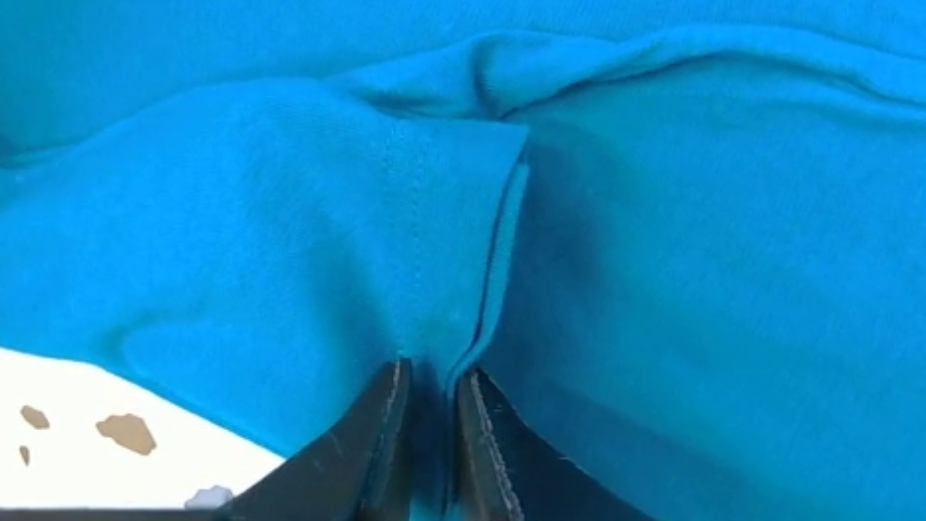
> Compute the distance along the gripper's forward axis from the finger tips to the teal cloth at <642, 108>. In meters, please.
0.042 meters.
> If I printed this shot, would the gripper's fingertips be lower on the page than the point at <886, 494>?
No.
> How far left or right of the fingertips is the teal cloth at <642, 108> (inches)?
1.6 inches to the right, more or less.
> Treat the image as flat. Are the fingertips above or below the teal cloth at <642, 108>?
In the image, the fingertips are below the teal cloth at <642, 108>.
